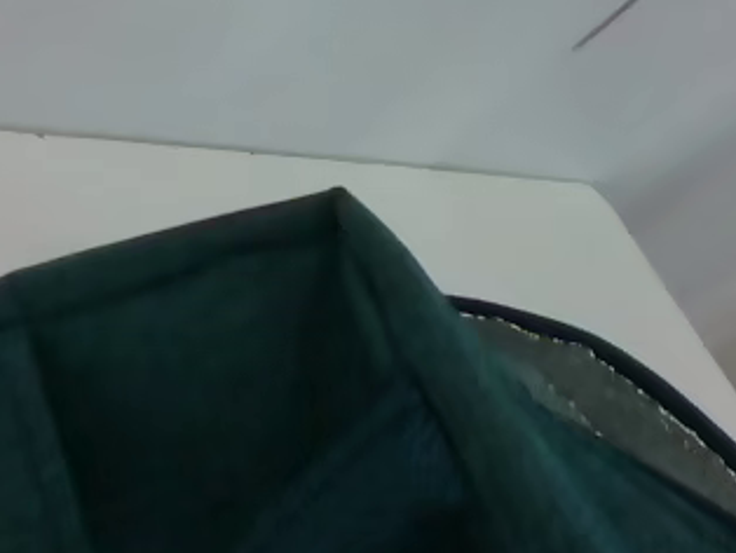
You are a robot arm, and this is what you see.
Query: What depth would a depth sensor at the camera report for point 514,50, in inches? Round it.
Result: 27
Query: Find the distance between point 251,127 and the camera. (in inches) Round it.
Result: 24
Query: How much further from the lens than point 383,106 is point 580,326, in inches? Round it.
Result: 5
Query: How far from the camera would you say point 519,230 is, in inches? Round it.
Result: 32
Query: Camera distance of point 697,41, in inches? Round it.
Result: 31
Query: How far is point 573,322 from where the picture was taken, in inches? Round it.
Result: 31
